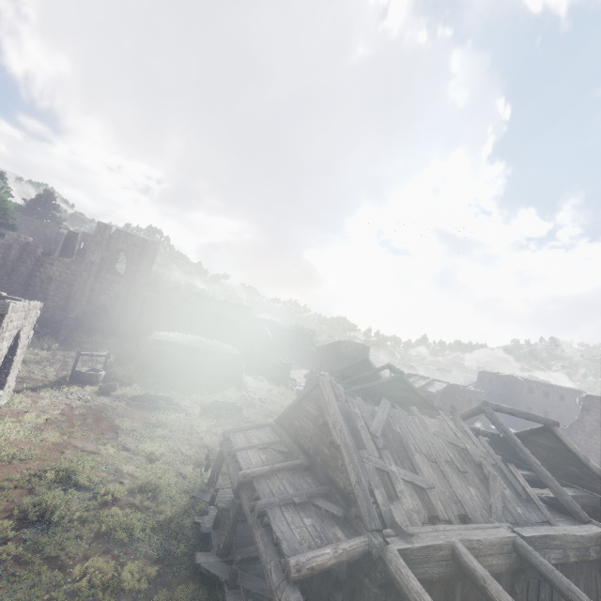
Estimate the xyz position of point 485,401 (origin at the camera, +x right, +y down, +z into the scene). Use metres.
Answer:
(9.47, 5.18, 15.42)

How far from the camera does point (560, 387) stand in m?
42.9

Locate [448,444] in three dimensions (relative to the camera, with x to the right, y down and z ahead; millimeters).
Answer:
(5741, 5595, 11664)

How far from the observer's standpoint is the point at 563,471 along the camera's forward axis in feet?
50.4

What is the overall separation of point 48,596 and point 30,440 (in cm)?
829

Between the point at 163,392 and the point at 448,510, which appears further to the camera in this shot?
the point at 163,392

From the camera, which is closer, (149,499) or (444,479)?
(444,479)

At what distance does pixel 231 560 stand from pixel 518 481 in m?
10.8

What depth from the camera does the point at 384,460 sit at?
32.1ft

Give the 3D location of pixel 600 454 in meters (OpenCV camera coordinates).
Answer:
(28.17, 14.42, 28.22)

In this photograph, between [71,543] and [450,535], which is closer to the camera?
[450,535]

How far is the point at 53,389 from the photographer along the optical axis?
1870 cm

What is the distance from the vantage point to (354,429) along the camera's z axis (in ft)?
34.9

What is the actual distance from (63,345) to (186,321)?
1155 centimetres

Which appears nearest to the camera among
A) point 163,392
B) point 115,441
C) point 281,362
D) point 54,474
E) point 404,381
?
point 54,474

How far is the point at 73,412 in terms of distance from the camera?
671 inches

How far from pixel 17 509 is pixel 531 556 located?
50.2 feet

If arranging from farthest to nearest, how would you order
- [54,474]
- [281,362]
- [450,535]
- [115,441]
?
[281,362] → [115,441] → [54,474] → [450,535]

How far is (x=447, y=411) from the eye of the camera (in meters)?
40.9

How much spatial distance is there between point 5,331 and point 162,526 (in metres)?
10.0

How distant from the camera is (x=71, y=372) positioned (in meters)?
20.2

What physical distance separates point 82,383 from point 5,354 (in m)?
7.83

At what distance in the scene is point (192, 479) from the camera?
46.4 ft
